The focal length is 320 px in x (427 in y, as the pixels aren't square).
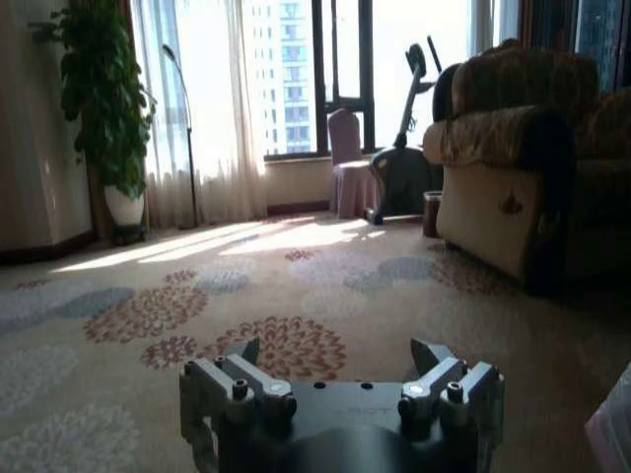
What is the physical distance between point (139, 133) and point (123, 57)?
0.496m

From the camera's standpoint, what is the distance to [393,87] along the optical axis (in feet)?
13.116

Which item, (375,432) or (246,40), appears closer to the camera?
(375,432)

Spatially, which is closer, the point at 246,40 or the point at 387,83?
the point at 246,40

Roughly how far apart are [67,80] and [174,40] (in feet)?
3.521

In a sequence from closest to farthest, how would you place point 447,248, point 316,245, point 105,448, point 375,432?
point 375,432
point 105,448
point 447,248
point 316,245

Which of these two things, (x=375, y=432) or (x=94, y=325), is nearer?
(x=375, y=432)

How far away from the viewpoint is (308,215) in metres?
3.647

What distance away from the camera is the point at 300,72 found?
3810 millimetres

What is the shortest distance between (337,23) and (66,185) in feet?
10.076

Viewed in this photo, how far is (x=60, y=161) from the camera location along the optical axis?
2.750m

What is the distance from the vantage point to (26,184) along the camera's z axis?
2.528m

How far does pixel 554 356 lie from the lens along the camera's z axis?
3.608 feet

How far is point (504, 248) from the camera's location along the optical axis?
5.369ft

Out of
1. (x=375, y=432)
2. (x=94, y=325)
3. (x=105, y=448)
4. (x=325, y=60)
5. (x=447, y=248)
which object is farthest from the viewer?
(x=325, y=60)

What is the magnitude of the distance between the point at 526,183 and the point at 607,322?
528 millimetres

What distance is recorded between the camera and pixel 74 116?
8.738 ft

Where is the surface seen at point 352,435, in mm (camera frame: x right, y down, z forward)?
(11, 49, 107)

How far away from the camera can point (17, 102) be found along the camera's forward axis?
244.7 cm

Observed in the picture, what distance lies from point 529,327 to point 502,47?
60.70 inches

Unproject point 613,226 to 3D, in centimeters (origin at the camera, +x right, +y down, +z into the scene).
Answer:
(137.7, -4.4, 148.8)

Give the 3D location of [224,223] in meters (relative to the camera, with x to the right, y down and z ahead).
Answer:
(-1.070, -0.134, 3.590)

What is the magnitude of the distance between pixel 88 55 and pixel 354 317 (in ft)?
9.076
